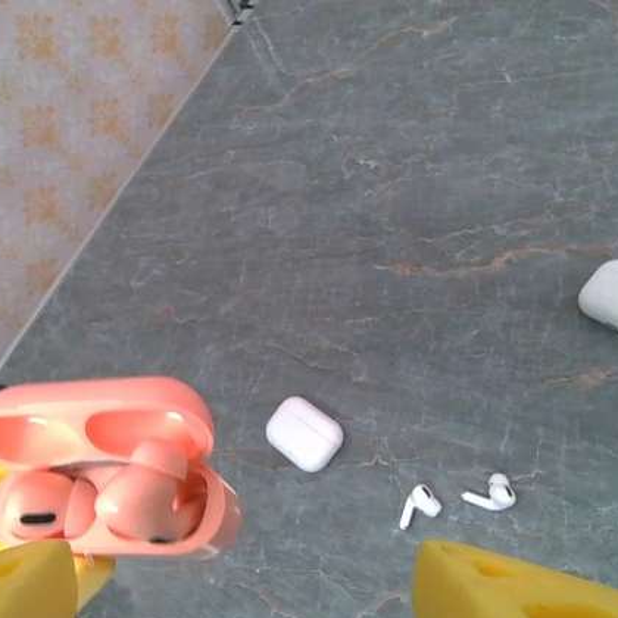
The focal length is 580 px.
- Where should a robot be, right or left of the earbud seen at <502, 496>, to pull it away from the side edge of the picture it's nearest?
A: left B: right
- A: left
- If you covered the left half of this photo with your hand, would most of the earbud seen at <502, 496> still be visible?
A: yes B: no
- A: yes
